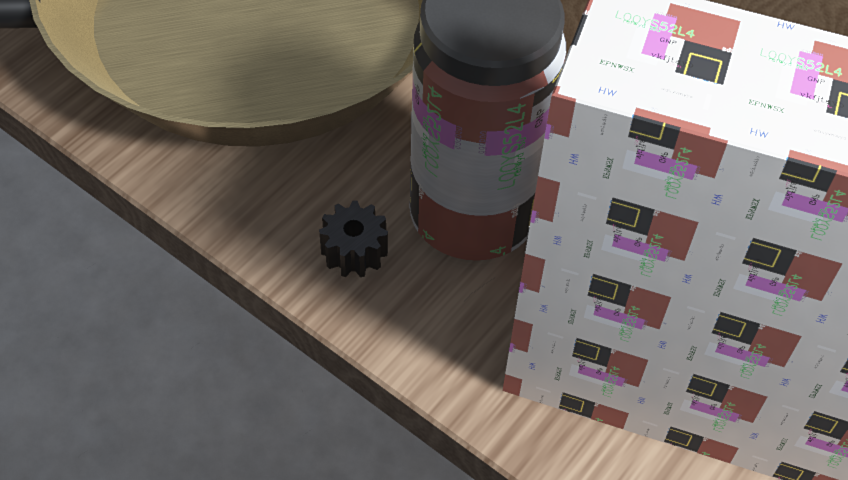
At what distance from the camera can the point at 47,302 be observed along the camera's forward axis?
1662mm

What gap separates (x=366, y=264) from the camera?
60.9 cm

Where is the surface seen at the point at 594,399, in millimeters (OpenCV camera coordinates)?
(77, 72, 551)

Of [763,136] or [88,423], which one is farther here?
[88,423]

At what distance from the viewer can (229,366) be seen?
1.613m

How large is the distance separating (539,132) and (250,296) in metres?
0.172

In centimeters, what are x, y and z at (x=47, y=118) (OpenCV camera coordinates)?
(-20.3, -6.6, 66.1)

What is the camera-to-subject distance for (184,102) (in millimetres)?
664

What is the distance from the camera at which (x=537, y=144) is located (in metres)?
0.548

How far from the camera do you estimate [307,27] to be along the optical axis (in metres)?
0.697

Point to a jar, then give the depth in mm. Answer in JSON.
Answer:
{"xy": [481, 120], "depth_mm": 519}

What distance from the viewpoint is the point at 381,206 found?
2.078ft

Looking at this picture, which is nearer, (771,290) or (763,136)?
(763,136)

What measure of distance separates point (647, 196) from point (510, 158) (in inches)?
5.01

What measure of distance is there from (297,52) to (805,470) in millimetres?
349

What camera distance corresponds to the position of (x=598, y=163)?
16.50 inches

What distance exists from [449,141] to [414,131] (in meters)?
0.030

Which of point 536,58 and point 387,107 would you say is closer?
point 536,58
